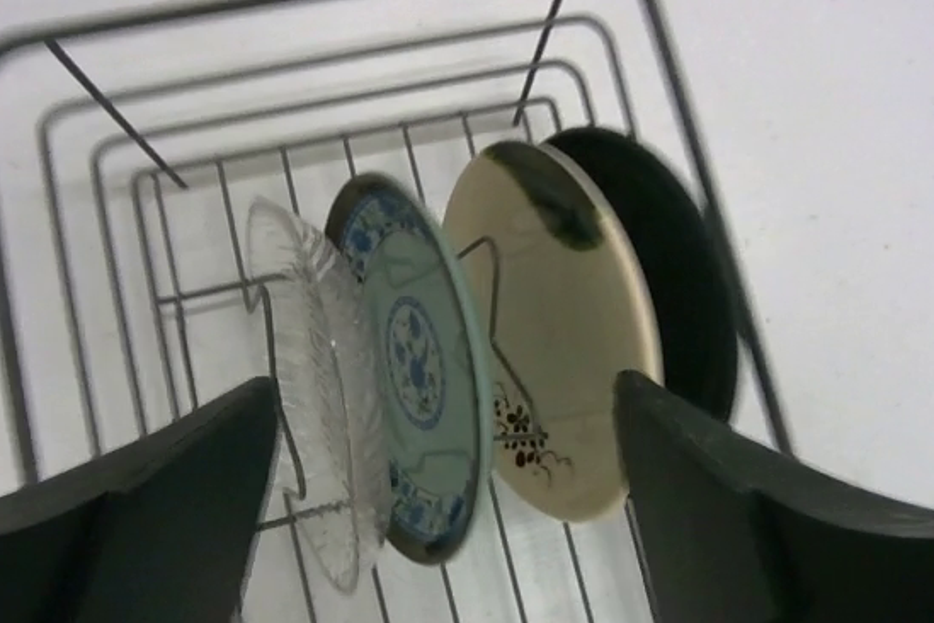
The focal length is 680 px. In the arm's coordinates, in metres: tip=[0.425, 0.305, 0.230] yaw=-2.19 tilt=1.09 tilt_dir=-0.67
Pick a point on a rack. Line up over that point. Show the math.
Rack: at (143, 271)
Spot straight below the gripper: (432, 409)
Offset right in the image ≈ -0.140 m
Offset up in the image ≈ 0.073 m
Image right, in the arm's axes = (cos(yaw), sin(yaw)) = (cos(-2.19), sin(-2.19)) = (-0.580, -0.814)
Image up, in the arm's axes = (-sin(yaw), cos(yaw)) = (0.814, -0.580)
Move = offset right · image right + offset up · image up = -0.140 · (-0.580, -0.814) + 0.073 · (0.814, -0.580) = (0.141, 0.072) m
New position = tip + move = (0.425, 0.305) + (0.141, 0.072) = (0.566, 0.377) m
Length of the move = √(0.141² + 0.072²) = 0.158 m
Lined up to begin with (within 0.02 m)? 0.158 ≥ 0.02, so no
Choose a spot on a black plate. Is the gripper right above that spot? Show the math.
Black plate: at (657, 211)
Spot straight below the gripper: (432, 409)
Offset right in the image ≈ 0.074 m
Offset up in the image ≈ 0.064 m
Image right, in the arm's axes = (cos(yaw), sin(yaw)) = (cos(-2.19), sin(-2.19)) = (-0.580, -0.814)
Image up, in the arm's axes = (-sin(yaw), cos(yaw)) = (0.814, -0.580)
Move = offset right · image right + offset up · image up = 0.074 · (-0.580, -0.814) + 0.064 · (0.814, -0.580) = (0.009, -0.097) m
New position = tip + move = (0.425, 0.305) + (0.009, -0.097) = (0.434, 0.208) m
Length of the move = √(0.009² + (-0.097)²) = 0.097 m
Lined up (within 0.02 m)? 0.097 ≥ 0.02, so no
